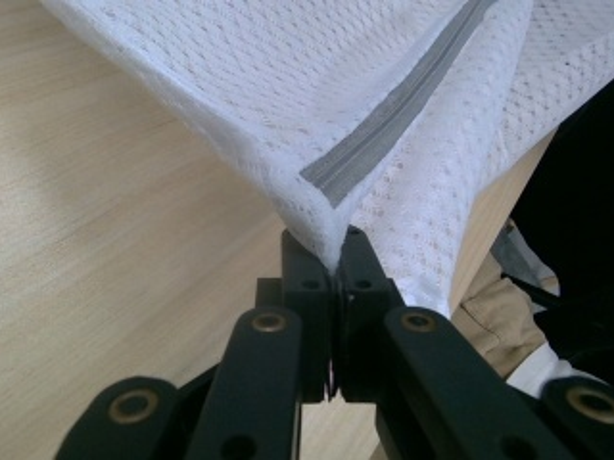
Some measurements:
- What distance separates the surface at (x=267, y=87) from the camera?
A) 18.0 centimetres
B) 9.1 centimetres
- A) 18.0 centimetres
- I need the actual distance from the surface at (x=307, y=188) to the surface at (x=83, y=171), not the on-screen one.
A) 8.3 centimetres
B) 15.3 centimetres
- A) 8.3 centimetres
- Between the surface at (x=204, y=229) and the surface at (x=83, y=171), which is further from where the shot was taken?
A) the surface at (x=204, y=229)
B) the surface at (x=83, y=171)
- A) the surface at (x=204, y=229)
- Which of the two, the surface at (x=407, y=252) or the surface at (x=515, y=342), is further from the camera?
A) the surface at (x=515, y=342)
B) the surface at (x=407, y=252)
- A) the surface at (x=515, y=342)
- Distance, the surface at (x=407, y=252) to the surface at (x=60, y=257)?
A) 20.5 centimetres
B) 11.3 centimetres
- B) 11.3 centimetres
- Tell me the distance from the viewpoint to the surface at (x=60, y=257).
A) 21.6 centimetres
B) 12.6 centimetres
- B) 12.6 centimetres
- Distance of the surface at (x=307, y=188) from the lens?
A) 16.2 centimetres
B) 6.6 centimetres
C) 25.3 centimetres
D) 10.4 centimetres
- D) 10.4 centimetres
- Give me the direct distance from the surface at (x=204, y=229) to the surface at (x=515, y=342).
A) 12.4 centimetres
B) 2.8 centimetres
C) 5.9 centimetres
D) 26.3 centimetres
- D) 26.3 centimetres
